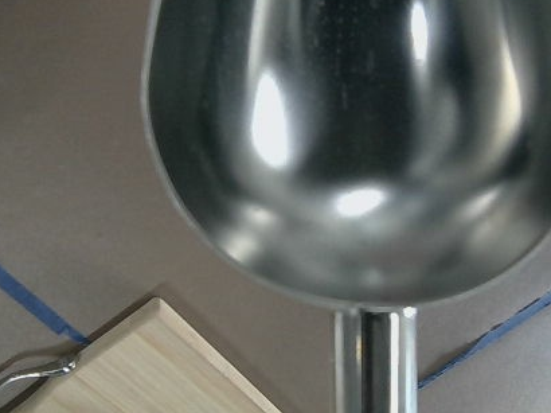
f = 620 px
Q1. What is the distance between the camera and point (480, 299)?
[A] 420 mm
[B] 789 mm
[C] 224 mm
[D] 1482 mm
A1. [A] 420 mm

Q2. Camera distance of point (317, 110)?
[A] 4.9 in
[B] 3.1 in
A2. [A] 4.9 in

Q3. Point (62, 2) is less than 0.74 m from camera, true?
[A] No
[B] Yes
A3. [B] Yes

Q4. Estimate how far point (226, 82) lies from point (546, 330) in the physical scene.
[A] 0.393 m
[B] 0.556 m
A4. [A] 0.393 m

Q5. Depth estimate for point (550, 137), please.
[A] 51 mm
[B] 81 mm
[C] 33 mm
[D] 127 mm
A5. [D] 127 mm

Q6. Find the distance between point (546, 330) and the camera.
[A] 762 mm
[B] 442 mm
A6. [B] 442 mm

